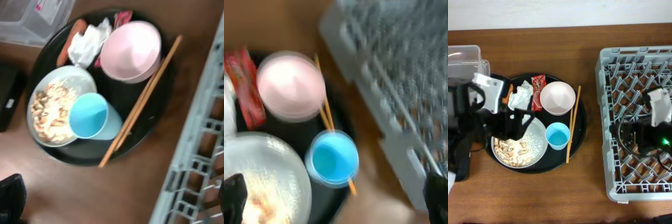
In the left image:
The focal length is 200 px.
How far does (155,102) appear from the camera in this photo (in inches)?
15.02

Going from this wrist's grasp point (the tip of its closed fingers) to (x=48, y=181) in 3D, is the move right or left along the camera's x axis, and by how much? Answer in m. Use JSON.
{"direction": "left", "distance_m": 0.140}

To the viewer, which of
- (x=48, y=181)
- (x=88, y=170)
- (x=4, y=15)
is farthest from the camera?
(x=4, y=15)

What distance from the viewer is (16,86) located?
1.764ft

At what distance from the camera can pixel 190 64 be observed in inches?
14.84

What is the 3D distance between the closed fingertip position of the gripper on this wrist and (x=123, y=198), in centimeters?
29.5

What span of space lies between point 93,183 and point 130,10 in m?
0.376

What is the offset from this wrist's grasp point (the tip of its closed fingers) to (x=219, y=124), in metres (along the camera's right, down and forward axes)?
(0.166, -0.015, 0.216)

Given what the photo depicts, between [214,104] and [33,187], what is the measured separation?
40.8 cm

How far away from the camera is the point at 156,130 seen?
0.370 metres

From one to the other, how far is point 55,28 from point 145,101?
346 millimetres

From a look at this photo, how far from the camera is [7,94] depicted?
52.0cm

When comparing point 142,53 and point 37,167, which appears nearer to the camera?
point 142,53

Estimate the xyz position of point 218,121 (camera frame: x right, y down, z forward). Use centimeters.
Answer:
(16.8, 1.5, 31.2)

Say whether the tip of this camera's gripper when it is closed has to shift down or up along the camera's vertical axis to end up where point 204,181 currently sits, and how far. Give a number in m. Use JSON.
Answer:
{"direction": "down", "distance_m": 0.073}

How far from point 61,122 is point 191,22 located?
34.4cm

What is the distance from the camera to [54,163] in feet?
1.471

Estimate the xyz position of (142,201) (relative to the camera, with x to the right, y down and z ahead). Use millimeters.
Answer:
(53, 155, 347)

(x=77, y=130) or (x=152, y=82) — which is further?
(x=152, y=82)

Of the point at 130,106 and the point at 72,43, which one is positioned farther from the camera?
the point at 72,43

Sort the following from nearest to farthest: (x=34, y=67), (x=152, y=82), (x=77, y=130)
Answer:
1. (x=77, y=130)
2. (x=152, y=82)
3. (x=34, y=67)

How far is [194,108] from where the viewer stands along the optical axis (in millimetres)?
252

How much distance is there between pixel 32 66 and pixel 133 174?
1.346 feet

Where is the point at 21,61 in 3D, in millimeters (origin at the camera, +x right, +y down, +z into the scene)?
(-265, -149, 599)

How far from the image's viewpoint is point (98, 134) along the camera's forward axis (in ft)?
1.082

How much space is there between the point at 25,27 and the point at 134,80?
30.1cm

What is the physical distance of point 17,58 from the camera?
0.611 metres
